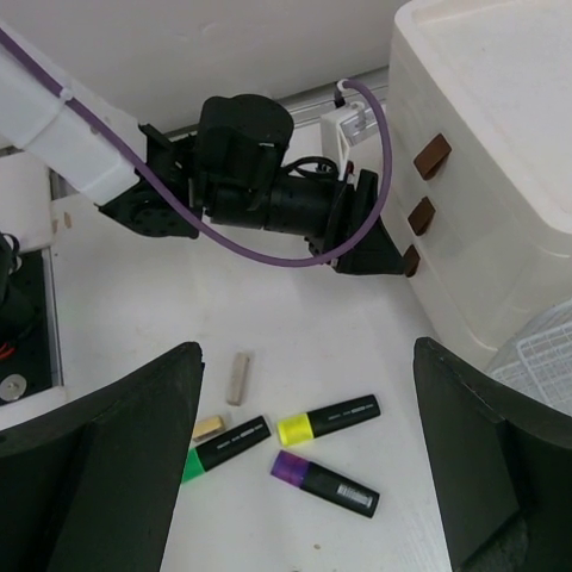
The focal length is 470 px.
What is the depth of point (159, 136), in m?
0.392
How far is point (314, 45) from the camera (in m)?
0.754
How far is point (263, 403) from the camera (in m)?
0.497
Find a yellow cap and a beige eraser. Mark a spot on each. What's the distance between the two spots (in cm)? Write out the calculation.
Yellow cap: at (293, 429), depth ≈ 46.8 cm
Beige eraser: at (235, 393), depth ≈ 49.6 cm
Gap across the image ≈ 7.0 cm
Depth gap = 49.6 − 46.8 = 2.8 cm
Total distance = √(gap across the image² + depth gap²) = √(7.0² + 2.8²) = 7.5 cm
